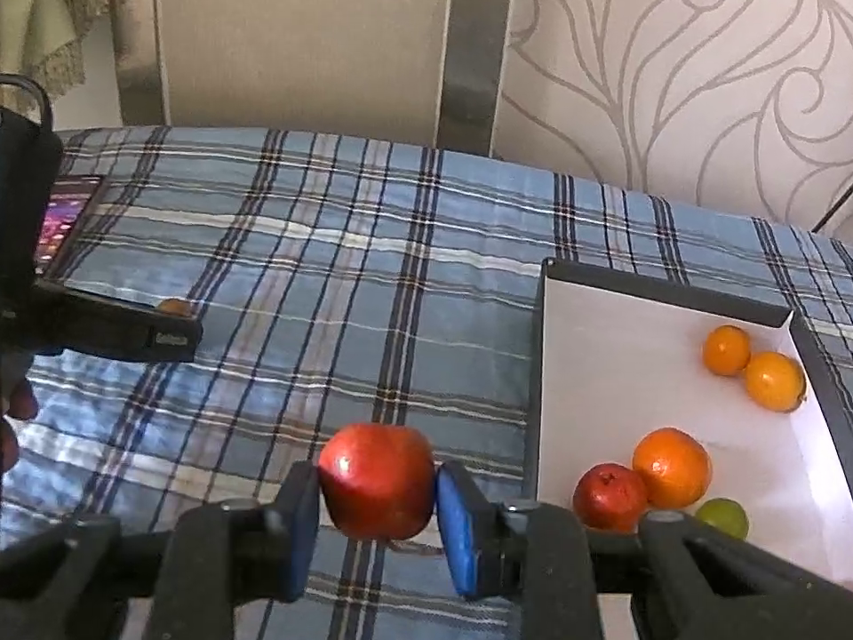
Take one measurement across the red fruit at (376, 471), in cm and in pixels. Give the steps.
Real size ≈ 2.5 cm
Edges: (376, 424), (376, 540)
Apparent size = 540 − 424 = 116 px
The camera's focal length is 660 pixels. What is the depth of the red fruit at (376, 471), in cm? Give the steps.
Distance = focal length × real size / apparent size = 660 × 2.5 / 116 = 14.2 cm
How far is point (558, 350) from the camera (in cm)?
36.8
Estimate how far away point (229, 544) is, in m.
0.08
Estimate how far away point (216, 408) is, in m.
0.33
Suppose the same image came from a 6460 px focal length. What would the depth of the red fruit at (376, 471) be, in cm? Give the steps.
Distance = focal length × real size / apparent size = 6460 × 2.5 / 116 = 139.2 cm
